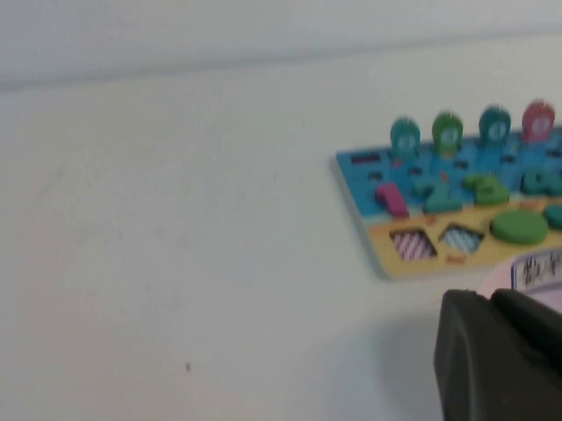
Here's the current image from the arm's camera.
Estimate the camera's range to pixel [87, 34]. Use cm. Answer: 57.9
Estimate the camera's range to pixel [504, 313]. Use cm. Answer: 10.0
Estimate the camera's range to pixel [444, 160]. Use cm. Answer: 44.0
